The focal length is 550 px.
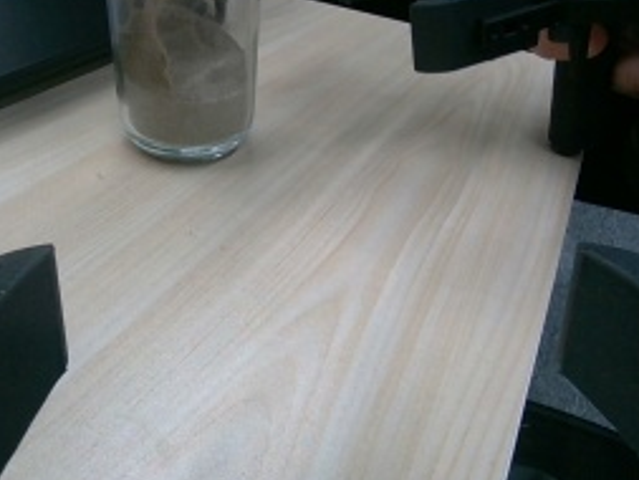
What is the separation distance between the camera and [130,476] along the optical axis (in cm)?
11.0

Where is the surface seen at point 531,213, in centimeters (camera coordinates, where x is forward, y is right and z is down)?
(21.3, 7.9, -1.0)

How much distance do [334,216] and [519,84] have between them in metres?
0.189

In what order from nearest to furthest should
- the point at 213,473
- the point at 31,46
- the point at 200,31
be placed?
the point at 213,473 → the point at 200,31 → the point at 31,46

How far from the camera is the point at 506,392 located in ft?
0.466

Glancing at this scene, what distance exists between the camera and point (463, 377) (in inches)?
5.67

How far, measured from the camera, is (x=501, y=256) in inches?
7.41

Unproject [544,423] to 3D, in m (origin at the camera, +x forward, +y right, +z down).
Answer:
(0.306, 0.118, 0.097)

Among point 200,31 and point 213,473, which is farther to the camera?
point 200,31

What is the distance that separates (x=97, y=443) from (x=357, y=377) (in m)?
0.063

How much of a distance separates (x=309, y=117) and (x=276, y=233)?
9.5 centimetres

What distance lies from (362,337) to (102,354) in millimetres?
68

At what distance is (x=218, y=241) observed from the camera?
175 mm

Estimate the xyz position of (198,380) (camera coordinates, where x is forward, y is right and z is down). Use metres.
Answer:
(0.132, -0.030, 0.034)

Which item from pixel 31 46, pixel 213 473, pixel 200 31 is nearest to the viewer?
pixel 213 473

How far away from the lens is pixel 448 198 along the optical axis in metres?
0.215

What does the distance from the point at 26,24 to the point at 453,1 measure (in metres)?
0.247

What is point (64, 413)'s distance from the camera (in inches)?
4.69

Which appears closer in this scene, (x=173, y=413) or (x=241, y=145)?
(x=173, y=413)

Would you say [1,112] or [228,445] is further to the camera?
[1,112]

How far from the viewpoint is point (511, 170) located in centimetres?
23.9

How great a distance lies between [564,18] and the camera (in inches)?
6.49

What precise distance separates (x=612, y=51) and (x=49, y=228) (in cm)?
22.3
